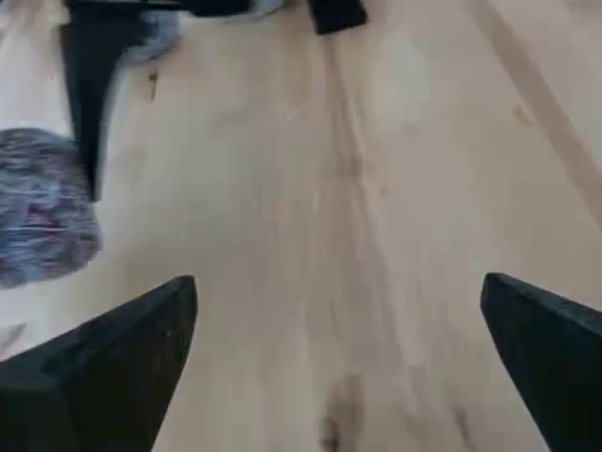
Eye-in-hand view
Would you say pixel (432, 323) sits under 70 mm away from the camera?
1. Yes
2. No
Answer: 2
Would you say pixel (179, 103) sits under 100 mm away from the camera?
1. Yes
2. No
Answer: 2
Would you say pixel (118, 255) sits under 90 mm away from the camera?
1. No
2. Yes
Answer: 1
Would you say pixel (104, 279) sits under 500 mm away from the camera?
1. Yes
2. No
Answer: 1
Would you say pixel (47, 182) sits under 70 mm away from the camera?
1. Yes
2. No
Answer: 2
Would you say pixel (316, 428) sits under 110 mm away from the camera?
1. Yes
2. No
Answer: 2
Give me the range from the camera to pixel (376, 63).
1. 254 mm
2. 139 mm
Answer: 1
Pixel (376, 63) is how far from pixel (104, 279)?
1. 435 mm
2. 295 mm
3. 136 mm
4. 200 mm
Answer: 4
